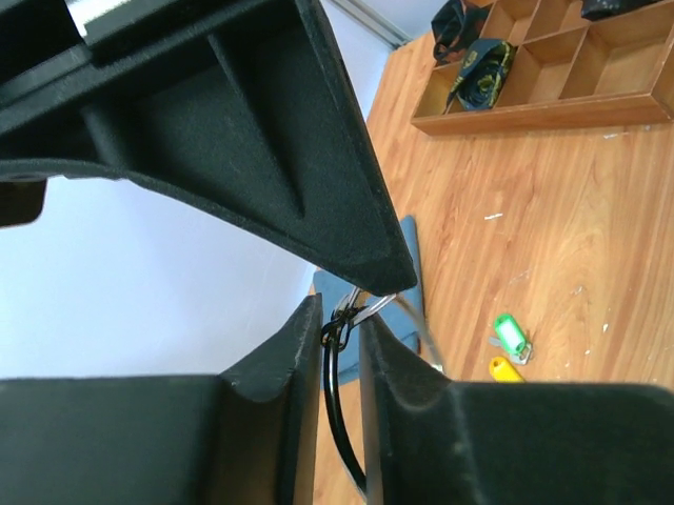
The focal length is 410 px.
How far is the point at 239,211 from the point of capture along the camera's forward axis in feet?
0.369

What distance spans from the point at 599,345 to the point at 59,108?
400 millimetres

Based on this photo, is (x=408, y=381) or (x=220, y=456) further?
(x=408, y=381)

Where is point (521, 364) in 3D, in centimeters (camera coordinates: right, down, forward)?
(17.6, 10.7, 40.3)

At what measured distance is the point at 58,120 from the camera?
0.103 metres

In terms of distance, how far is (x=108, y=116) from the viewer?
10.2 cm

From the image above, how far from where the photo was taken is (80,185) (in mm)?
662

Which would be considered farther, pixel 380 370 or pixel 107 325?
pixel 107 325

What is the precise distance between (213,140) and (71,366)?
73.8 centimetres

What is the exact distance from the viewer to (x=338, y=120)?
0.103 metres

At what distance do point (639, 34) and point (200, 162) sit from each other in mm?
471

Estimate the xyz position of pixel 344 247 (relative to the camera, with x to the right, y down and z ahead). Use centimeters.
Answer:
(0.0, -0.2, 11.3)

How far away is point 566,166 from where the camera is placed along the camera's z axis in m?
0.435

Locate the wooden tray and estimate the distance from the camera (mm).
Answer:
[548,110], 429 mm

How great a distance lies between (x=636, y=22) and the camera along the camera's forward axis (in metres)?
0.381

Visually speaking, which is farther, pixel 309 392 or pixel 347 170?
pixel 347 170

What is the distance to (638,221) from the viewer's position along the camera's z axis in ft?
1.170

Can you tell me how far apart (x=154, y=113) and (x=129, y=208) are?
0.673 metres
